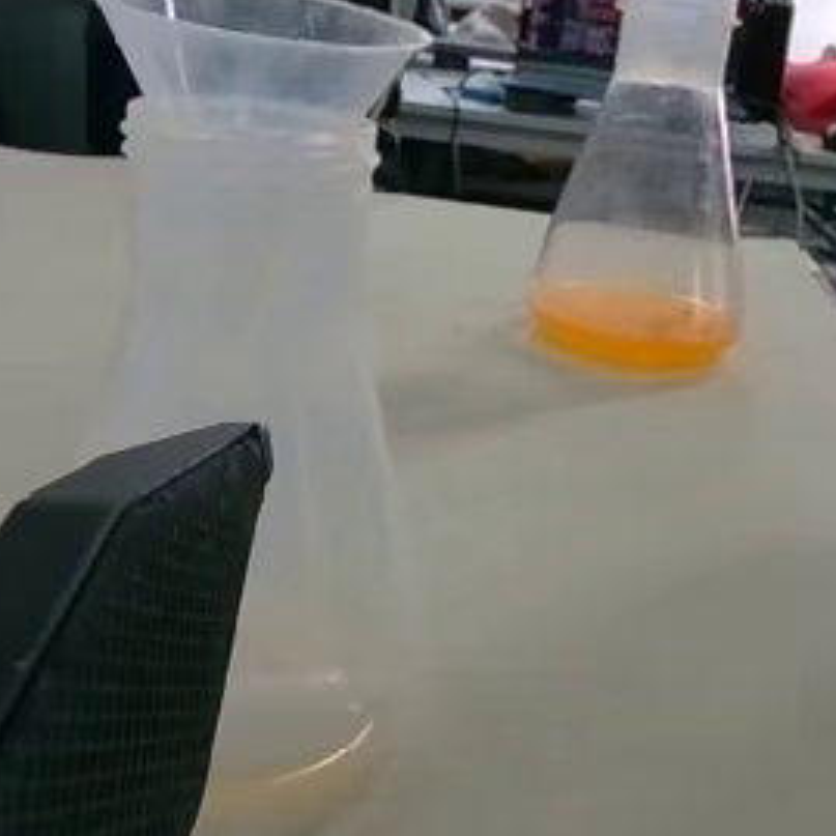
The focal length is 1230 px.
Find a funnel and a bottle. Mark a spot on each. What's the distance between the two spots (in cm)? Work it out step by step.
Funnel: at (200, 35), depth ≈ 17.7 cm
Bottle: at (635, 290), depth ≈ 51.2 cm
Gap in the image plane ≈ 7.6 cm
Depth gap = 51.2 − 17.7 = 33.5 cm
Straight-line distance = √(gap in the image plane² + depth gap²) = √(7.6² + 33.5²) = 34.4 cm
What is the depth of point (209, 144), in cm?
18.2
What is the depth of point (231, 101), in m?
0.18
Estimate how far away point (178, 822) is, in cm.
8.3
